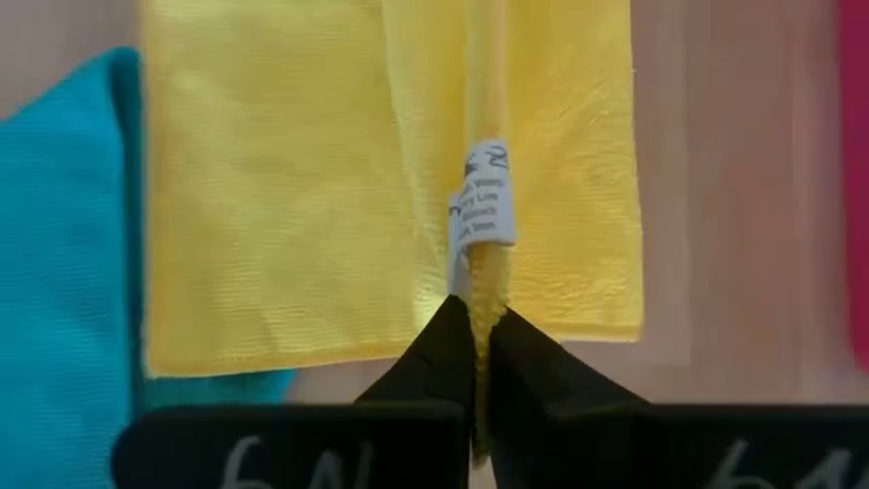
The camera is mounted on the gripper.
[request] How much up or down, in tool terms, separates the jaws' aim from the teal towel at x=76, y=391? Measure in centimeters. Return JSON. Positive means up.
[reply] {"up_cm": -5.9}
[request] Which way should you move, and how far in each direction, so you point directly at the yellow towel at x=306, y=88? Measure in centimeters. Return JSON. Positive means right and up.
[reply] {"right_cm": -6.1, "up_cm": 5.1}
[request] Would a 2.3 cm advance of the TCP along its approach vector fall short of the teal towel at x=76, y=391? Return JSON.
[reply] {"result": true}
